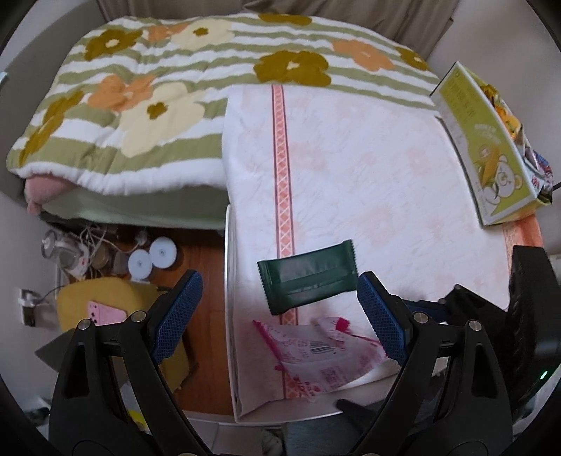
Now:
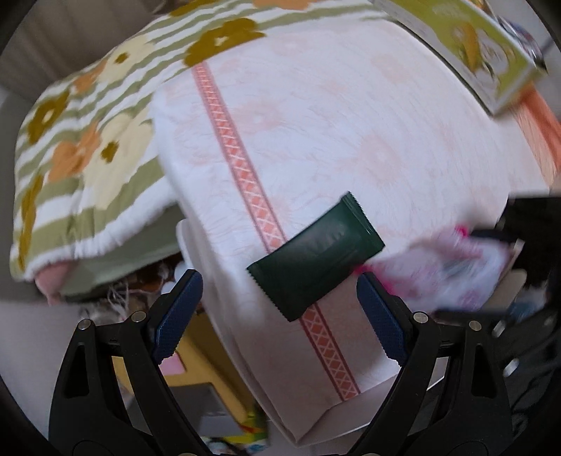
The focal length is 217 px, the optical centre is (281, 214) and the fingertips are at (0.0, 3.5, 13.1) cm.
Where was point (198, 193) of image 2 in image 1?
[243, 191]
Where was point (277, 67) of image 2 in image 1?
[336, 123]
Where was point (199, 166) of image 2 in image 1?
[250, 171]
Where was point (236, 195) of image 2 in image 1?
[272, 206]
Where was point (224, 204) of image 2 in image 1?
[259, 208]
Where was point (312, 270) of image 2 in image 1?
[304, 283]
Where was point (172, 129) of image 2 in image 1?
[239, 131]
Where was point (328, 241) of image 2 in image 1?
[324, 267]
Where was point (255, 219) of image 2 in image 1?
[278, 230]
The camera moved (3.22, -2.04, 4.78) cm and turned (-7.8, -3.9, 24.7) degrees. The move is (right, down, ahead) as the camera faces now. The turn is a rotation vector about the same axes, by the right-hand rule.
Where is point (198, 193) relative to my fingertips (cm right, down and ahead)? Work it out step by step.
Match in image 1: (243, 191)
Lens distortion: small
With the camera's turn undone = (243, 191) rotated by (7.8, 3.9, -24.7) degrees = (245, 177)
Disparity in x = 245 - 198 = 47 px
Pixels from centre = 245 - 281 = -36 px
Depth = (focal length · move right - pixels from centre · move ahead) / disparity = (217 · 3.22 - (-36) · 4.78) / 47 = (698.74 - (-172.08)) / 47 = 870.82 / 47 = 18.5 cm
Right of the camera ≈ -7.4 cm
Down from the camera ≈ -1.9 cm
Offset = (right, down, depth) - fingertips = (-7.4, -1.9, 18.5) - (0.0, 3.5, 13.1) = (-7.4, -5.4, 5.4) cm
Between the fingers? no
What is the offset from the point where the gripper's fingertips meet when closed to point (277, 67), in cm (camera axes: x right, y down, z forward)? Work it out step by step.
Match in image 1: (336, 123)
Lens distortion: too large to triangulate
Estimated depth ≈ 20.6 cm
Right of the camera ≈ -0.4 cm
Down from the camera ≈ -16.9 cm
Offset = (right, down, depth) - fingertips = (-0.4, -16.9, 20.6) - (0.0, 3.5, 13.1) = (-0.4, -20.4, 7.5) cm
Between the fingers? no
